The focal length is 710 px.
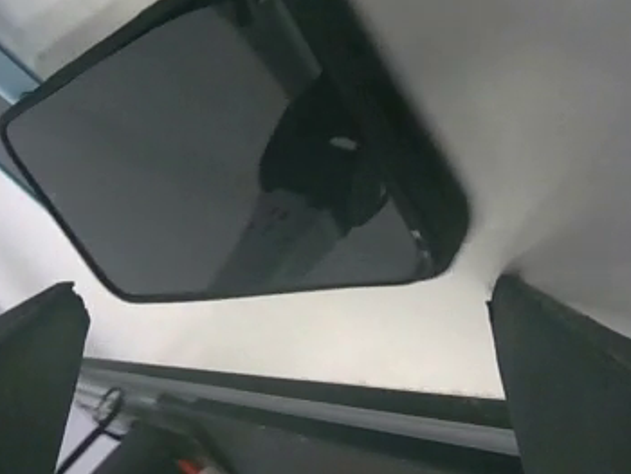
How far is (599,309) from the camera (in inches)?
5.64

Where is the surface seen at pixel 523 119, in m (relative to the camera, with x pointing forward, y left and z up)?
(0.122, -0.036, 0.020)

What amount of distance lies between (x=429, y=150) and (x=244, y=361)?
0.192m

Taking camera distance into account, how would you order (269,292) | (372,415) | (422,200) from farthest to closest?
(372,415)
(269,292)
(422,200)

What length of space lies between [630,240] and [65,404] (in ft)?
0.358

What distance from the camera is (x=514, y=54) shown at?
113 mm

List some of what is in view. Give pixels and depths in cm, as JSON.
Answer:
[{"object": "phone", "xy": [204, 164], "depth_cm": 17.4}]

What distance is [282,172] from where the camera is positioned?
0.155m

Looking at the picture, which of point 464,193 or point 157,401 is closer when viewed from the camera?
point 464,193

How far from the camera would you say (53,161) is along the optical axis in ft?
0.770

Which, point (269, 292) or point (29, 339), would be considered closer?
point (29, 339)

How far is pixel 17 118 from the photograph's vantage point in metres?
0.233

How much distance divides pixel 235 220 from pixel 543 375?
0.305 feet

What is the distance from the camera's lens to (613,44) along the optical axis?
10.2cm

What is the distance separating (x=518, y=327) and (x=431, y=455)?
0.128m

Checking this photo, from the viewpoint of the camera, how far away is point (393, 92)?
13.2 cm

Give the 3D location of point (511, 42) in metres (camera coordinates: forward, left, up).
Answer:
(0.112, -0.031, 0.031)

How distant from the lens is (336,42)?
0.413 feet
